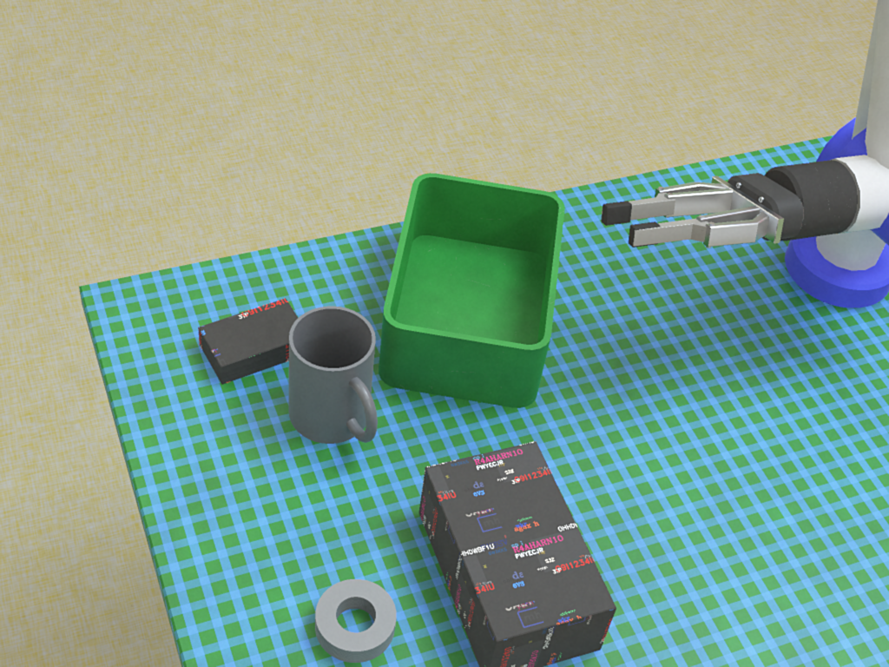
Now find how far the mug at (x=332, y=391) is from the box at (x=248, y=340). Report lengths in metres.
0.13 m

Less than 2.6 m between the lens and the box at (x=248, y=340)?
yes

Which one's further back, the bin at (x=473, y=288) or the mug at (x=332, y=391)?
the bin

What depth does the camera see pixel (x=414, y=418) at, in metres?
1.18 m

